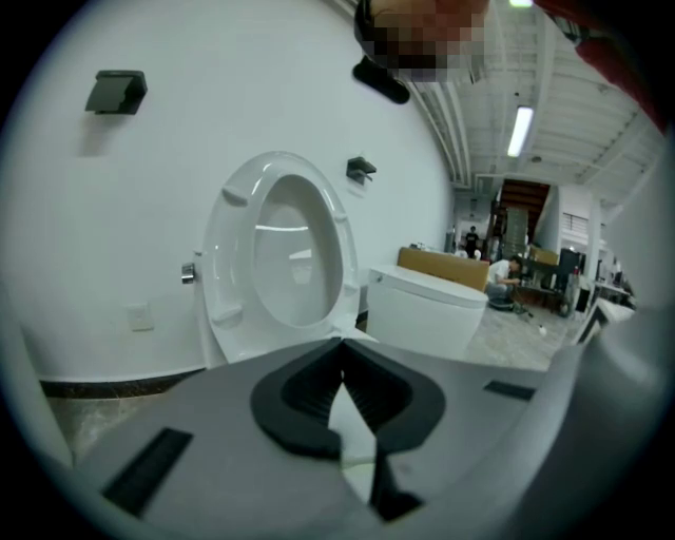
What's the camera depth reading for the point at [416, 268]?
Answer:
1377 mm
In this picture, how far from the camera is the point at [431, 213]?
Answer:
2115 mm
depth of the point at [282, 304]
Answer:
317 mm
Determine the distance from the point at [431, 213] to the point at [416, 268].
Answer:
1313 mm
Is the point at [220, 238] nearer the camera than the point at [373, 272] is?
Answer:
yes
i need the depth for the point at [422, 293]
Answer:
725 mm
